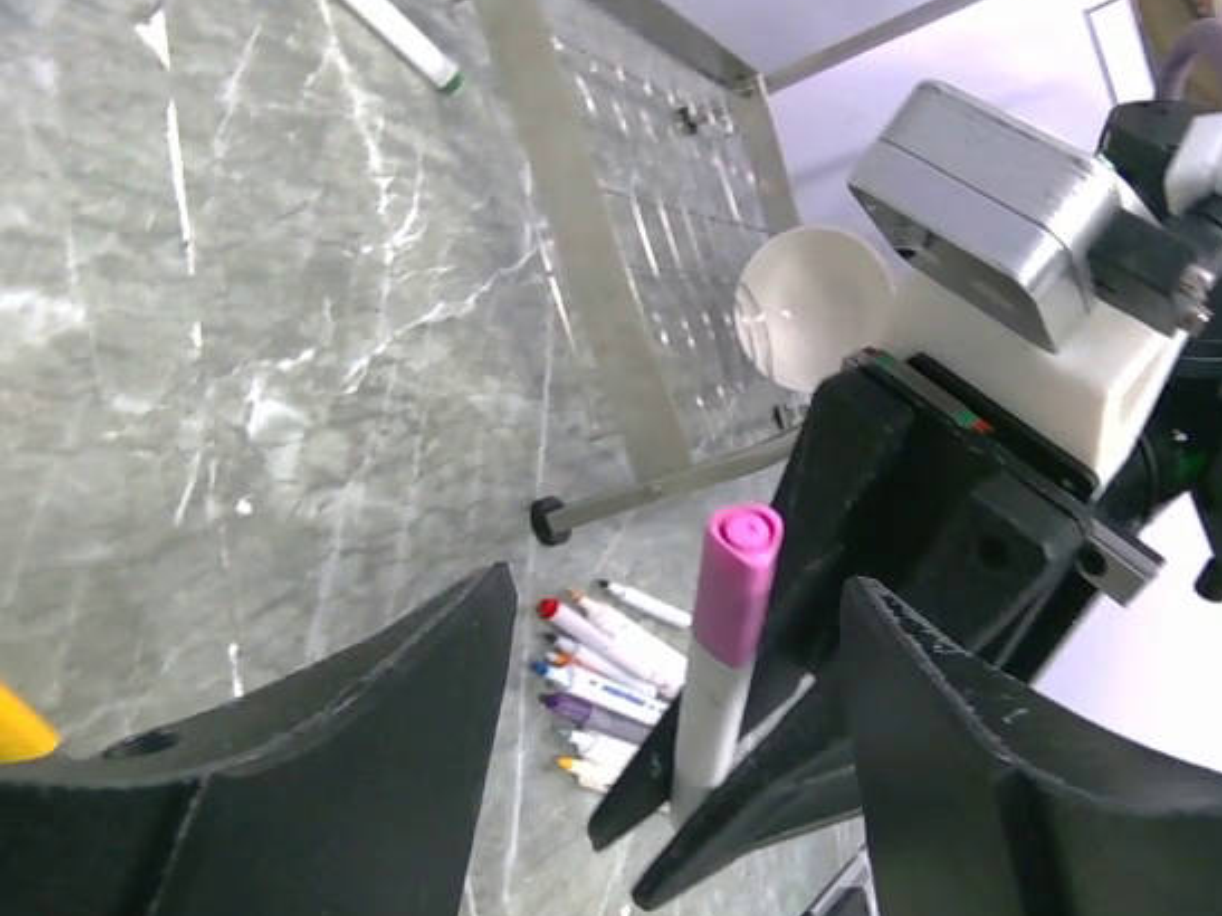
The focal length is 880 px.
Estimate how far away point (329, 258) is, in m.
0.33
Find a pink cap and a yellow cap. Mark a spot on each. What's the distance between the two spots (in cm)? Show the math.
Pink cap: pixel (742, 537), depth ~ 13.3 cm
Yellow cap: pixel (41, 740), depth ~ 19.8 cm
Offset across the image ~ 16.6 cm
Depth offset = 19.8 - 13.3 = 6.5 cm
Straight-line distance = sqrt(offset across the image**2 + depth offset**2) = sqrt(16.6**2 + 6.5**2) = 17.8 cm
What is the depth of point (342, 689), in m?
0.09
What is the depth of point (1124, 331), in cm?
16.0
